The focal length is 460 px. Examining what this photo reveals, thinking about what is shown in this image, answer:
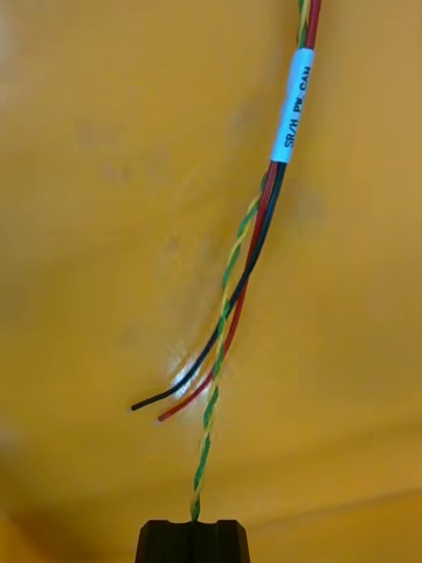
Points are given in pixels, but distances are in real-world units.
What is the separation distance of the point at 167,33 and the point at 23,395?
12.4 centimetres

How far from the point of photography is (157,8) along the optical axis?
103 millimetres

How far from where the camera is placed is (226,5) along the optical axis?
0.335 feet

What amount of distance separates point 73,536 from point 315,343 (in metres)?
0.15

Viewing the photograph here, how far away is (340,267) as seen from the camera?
0.13m

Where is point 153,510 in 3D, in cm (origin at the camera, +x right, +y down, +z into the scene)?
(-2.4, 9.8, 19.0)

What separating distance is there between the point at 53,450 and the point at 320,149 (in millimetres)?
144

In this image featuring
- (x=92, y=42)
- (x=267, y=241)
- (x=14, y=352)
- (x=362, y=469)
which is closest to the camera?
(x=92, y=42)

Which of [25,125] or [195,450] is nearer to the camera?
[25,125]

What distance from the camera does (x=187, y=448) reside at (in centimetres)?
17.0

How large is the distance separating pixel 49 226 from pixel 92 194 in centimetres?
1.6

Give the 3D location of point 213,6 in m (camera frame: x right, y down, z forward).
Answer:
(0.000, -0.059, 0.102)

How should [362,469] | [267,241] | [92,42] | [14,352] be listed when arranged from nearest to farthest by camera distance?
[92,42] < [267,241] < [14,352] < [362,469]

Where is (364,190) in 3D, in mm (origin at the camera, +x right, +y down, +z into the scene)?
(39, -23, 121)

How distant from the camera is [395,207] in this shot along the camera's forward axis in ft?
0.40

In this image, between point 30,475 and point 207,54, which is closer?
point 207,54

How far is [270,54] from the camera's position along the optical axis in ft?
0.35

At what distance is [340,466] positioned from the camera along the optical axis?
17.2 centimetres

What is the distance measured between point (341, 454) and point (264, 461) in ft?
0.09

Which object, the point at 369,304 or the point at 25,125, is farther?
the point at 369,304

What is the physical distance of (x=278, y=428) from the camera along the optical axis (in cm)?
16.3

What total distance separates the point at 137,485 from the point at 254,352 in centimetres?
8.2

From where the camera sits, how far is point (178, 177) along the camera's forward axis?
0.12 metres
